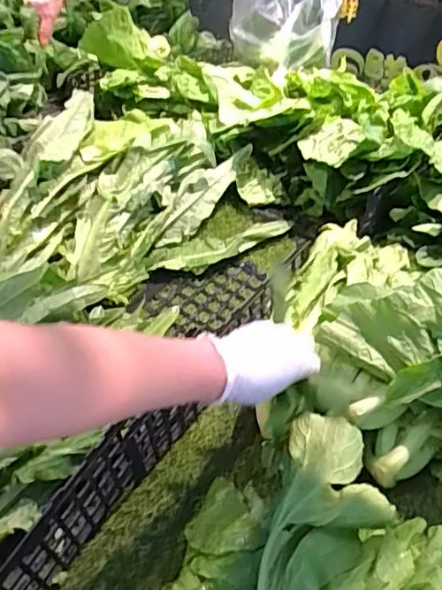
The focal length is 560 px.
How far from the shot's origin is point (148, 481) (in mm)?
650

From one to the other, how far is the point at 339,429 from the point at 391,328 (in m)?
0.12

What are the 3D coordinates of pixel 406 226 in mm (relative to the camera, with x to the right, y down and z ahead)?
(290, -107, 883)

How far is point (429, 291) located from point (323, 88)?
74.4cm

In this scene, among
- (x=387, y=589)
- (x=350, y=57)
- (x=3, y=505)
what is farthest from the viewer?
(x=350, y=57)

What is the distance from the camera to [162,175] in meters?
0.88

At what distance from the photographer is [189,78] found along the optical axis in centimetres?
102.0

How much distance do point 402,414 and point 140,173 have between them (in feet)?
1.69

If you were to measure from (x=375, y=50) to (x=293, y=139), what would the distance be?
162.6cm

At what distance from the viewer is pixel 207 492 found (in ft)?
2.03

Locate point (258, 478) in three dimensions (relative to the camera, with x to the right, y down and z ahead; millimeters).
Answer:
(44, 215, 650)

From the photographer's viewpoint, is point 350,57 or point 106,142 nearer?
point 106,142

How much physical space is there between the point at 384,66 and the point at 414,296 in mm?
2027

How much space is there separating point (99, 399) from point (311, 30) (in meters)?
1.03

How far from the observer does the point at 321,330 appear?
60.5 cm

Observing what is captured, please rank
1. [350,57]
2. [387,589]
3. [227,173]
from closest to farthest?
[387,589]
[227,173]
[350,57]

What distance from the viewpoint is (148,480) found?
65.0cm

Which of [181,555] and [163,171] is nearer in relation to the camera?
[181,555]

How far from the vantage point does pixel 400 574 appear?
475 mm

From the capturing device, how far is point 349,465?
58.6 cm

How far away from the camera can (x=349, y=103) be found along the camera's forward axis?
1.20 m

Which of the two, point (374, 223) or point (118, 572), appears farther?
point (374, 223)

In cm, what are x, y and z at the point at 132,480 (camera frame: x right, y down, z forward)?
(-10.2, 21.3, 64.1)
